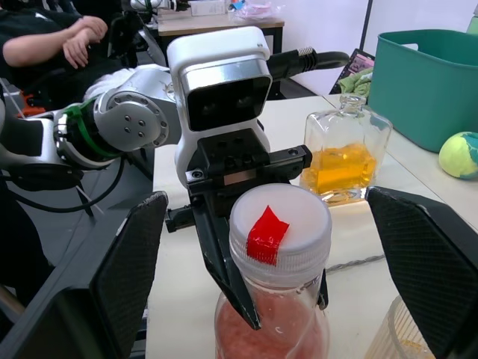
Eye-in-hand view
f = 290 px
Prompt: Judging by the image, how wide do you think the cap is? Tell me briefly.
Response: The cap: about 3.5 centimeters.

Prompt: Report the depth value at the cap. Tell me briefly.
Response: Looks like 9.9 centimeters.

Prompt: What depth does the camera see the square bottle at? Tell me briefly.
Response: The camera is 36.4 centimeters from the square bottle.

